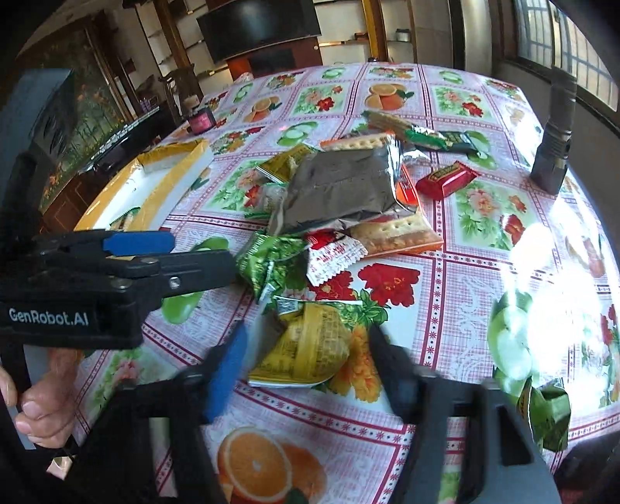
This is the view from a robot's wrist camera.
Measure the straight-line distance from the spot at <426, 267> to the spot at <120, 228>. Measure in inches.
Somewhere around 13.2 inches.

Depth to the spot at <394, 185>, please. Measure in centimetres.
I'd say 13.0 centimetres.

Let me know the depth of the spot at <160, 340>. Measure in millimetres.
It's roughly 154 millimetres from the lens.

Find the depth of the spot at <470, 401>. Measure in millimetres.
About 56 millimetres.

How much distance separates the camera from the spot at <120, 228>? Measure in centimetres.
It's roughly 23.6 centimetres from the lens.

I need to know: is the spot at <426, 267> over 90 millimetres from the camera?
Yes

